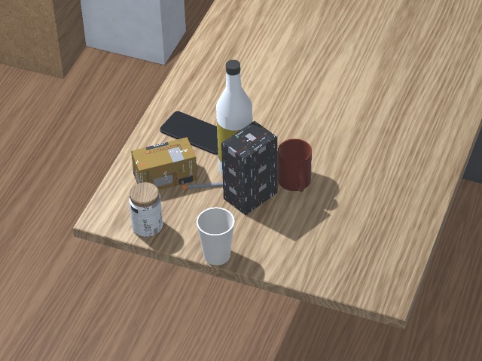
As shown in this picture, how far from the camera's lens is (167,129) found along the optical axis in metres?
3.173

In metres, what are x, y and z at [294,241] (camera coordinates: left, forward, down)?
(-0.112, 2.942, 0.128)

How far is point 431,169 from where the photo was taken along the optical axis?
10.110ft

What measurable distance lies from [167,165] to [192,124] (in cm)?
20.4

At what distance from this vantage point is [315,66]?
332.6cm

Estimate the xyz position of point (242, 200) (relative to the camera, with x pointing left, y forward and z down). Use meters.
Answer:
(-0.002, 2.971, 0.042)

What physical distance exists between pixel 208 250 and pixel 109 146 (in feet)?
4.753

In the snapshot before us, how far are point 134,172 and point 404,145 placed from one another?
0.602 metres

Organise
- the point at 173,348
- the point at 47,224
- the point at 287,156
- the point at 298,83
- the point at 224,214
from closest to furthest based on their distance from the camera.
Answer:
1. the point at 224,214
2. the point at 287,156
3. the point at 298,83
4. the point at 173,348
5. the point at 47,224

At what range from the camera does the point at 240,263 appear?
114.27 inches

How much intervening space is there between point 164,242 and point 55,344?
90.8 centimetres

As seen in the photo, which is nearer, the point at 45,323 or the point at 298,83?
the point at 298,83

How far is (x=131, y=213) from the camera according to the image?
292.6 centimetres

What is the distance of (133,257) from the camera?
394.3cm

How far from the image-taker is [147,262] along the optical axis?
154.67 inches

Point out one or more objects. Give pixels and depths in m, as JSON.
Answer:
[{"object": "jar", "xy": [145, 209], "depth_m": 2.894}, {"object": "box", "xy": [165, 164], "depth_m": 3.004}]

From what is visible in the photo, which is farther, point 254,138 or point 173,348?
point 173,348

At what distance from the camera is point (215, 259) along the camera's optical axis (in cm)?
288.5
